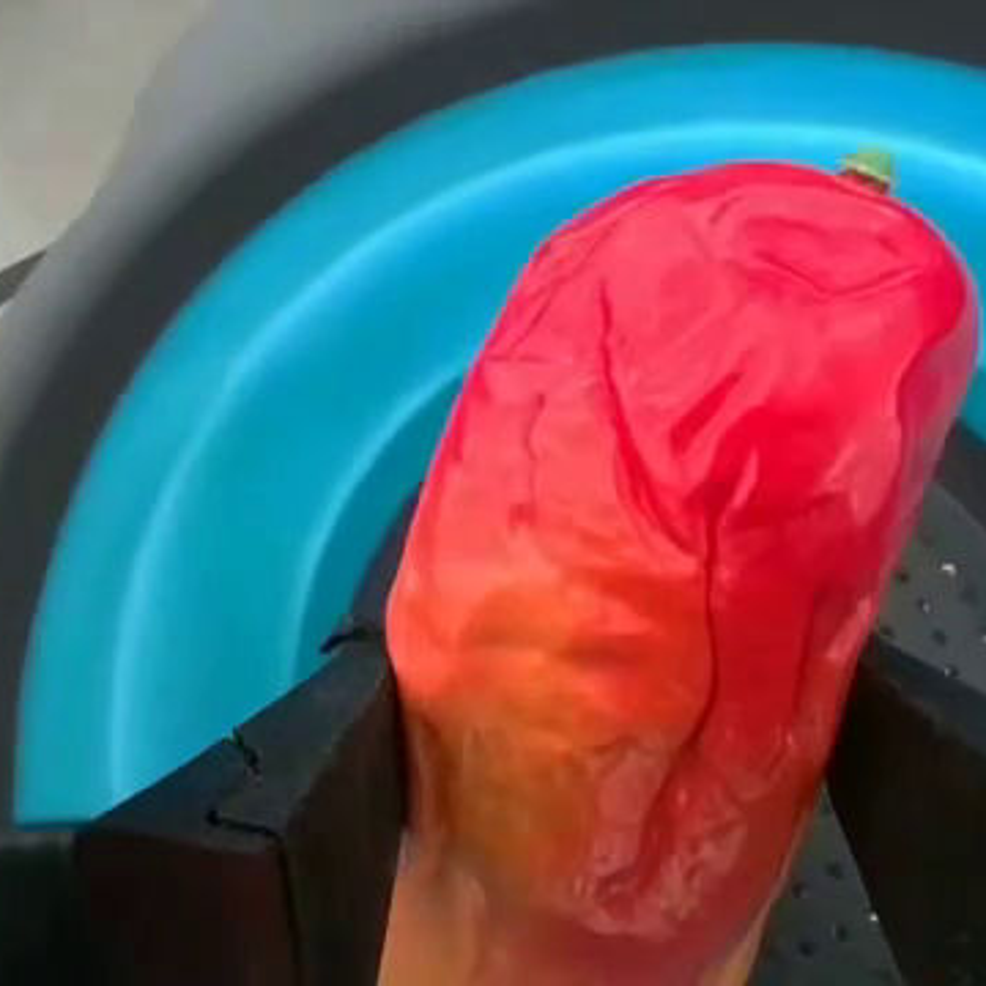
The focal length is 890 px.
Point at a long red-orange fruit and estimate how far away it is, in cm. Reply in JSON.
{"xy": [666, 521], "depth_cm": 8.0}
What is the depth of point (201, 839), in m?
0.058
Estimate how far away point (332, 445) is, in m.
0.146
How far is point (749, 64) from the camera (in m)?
0.137
